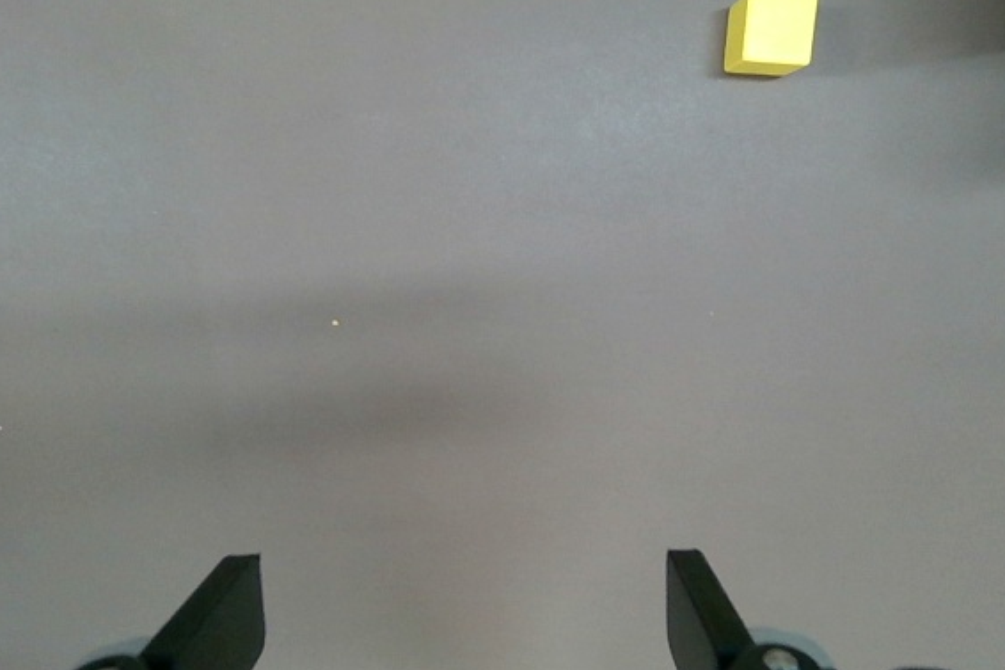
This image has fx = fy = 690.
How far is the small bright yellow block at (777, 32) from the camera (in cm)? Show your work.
Physical size ≈ 6.0 cm
Endpoints: (728, 30), (813, 34)
Size in the image = √((813 − 728)² + (34 − 30)²) = 85 px
Distance from the camera = focal length × physical size / size in the image = 690 × 6.0 / 85 = 48.7 cm
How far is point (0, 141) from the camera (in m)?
0.549
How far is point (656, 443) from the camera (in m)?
0.583
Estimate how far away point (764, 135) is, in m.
0.540
